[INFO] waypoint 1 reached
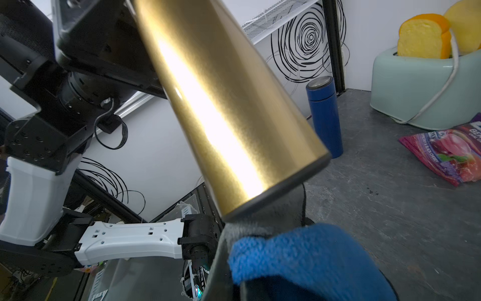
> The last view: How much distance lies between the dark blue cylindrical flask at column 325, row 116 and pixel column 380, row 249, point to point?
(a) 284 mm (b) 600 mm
a
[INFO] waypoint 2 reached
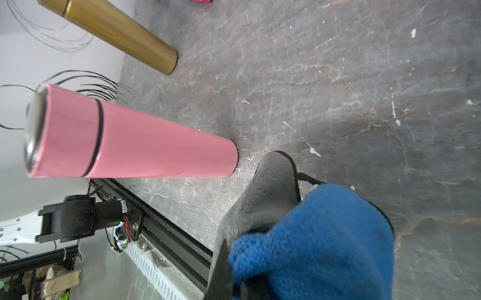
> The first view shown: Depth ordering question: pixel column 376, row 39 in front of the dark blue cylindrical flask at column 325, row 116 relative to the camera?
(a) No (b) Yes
a
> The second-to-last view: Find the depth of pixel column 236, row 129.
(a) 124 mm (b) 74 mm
b
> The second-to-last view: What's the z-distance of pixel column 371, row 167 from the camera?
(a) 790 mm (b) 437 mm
b
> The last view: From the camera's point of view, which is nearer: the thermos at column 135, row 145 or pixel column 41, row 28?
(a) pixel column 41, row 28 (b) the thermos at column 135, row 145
b
